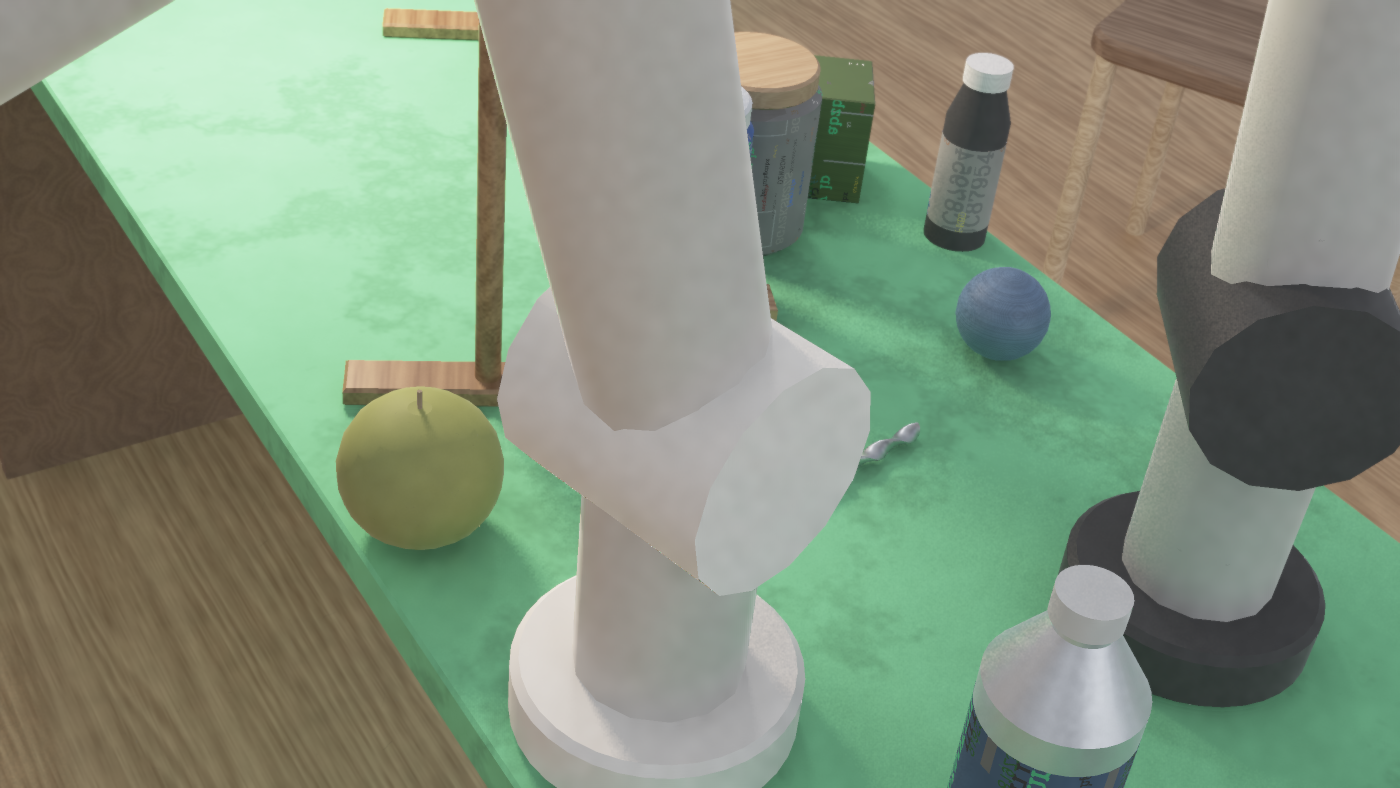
Input: How long is the bottle at 970,156, as best you can tell? Use a full sentence.
Output: The estimate for the length of the bottle at 970,156 is 133mm.
Input: narrower than 30mm, the bottle at 970,156?
Output: no
Input: how wide the ball at 1003,313 is? Use a full sentence.
Output: To fit around the ball at 1003,313, the fingers should spread 55mm.
